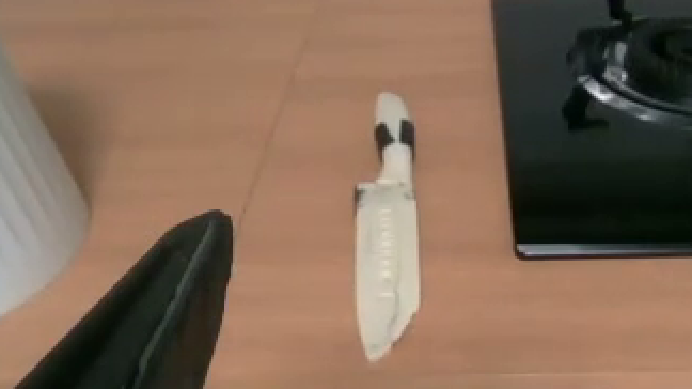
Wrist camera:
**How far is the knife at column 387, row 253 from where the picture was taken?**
Approximately 43.5 centimeters

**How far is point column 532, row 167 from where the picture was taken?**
Approximately 48.7 centimeters

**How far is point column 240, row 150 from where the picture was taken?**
Approximately 54.7 centimeters

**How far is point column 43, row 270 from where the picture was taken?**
Approximately 46.9 centimeters

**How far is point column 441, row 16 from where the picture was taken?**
Approximately 68.5 centimeters

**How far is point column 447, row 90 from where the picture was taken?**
Approximately 57.7 centimeters

